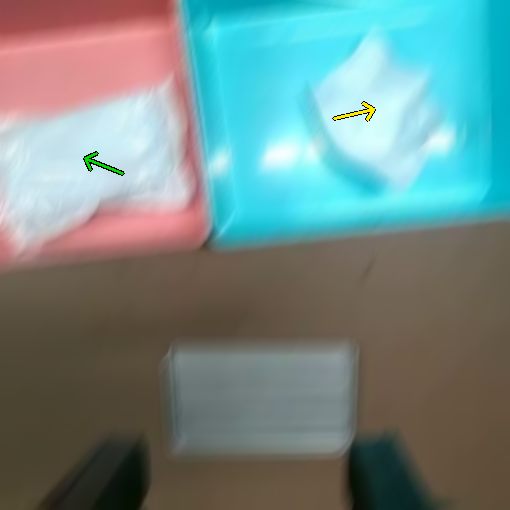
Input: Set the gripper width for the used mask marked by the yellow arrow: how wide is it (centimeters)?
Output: 13.4 cm
